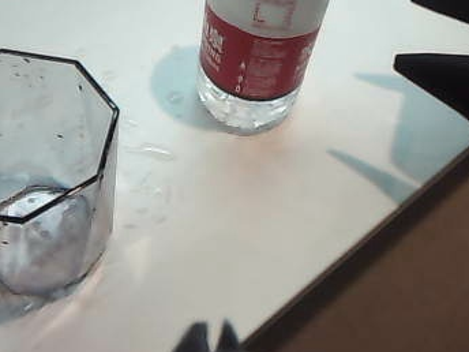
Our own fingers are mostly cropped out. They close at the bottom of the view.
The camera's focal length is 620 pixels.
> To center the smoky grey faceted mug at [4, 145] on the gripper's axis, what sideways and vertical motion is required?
12.0cm left, then 8.3cm down
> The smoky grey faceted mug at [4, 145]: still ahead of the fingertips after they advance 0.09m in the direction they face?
yes
